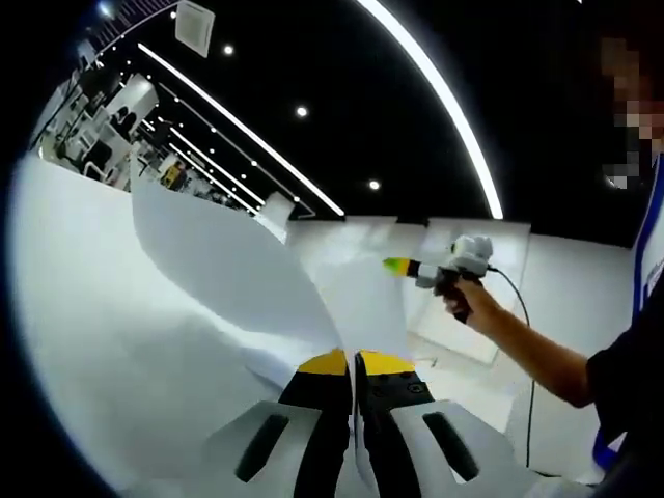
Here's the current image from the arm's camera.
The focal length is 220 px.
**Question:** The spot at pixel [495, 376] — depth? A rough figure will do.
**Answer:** Depth: 158 centimeters.

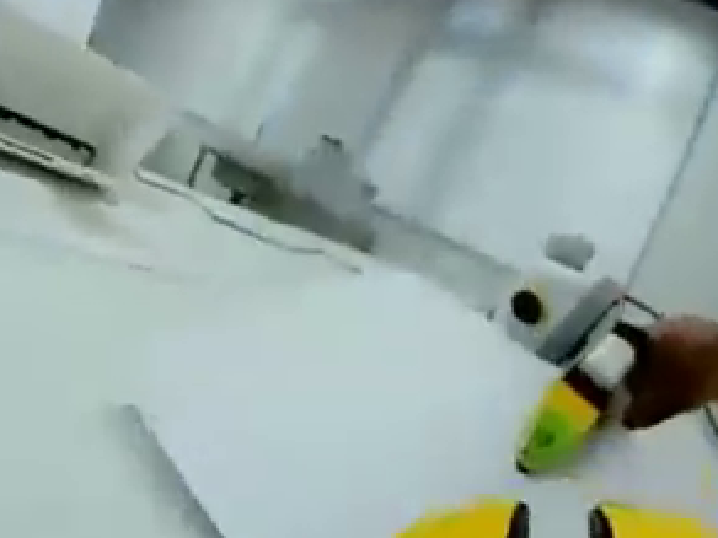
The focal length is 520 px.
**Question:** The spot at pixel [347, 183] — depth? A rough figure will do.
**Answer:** Depth: 246 centimeters.

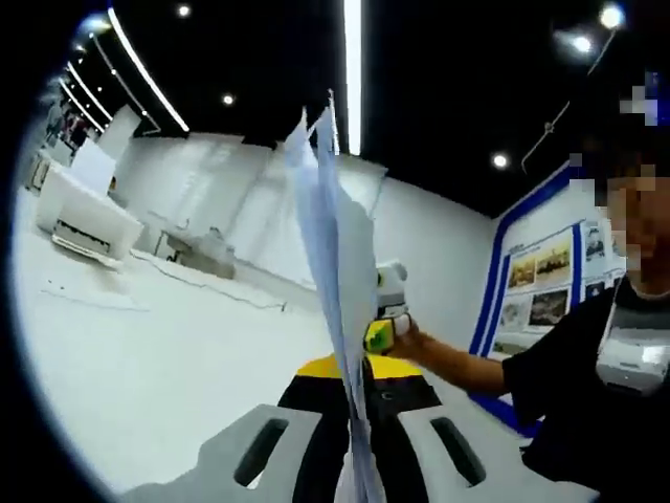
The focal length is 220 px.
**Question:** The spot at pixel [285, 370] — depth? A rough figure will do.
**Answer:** Depth: 42 centimeters.

